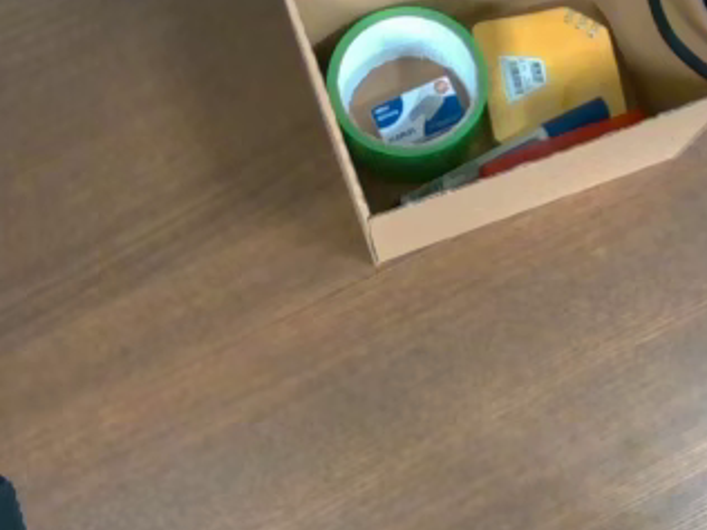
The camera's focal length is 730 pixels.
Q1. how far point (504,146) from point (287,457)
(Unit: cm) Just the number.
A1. 21.6

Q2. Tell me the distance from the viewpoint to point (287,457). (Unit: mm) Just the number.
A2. 417

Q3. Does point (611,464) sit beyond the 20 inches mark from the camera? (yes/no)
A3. No

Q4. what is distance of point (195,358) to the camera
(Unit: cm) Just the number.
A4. 43.3

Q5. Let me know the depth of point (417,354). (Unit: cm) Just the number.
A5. 42.0

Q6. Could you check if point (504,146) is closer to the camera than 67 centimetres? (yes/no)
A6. Yes

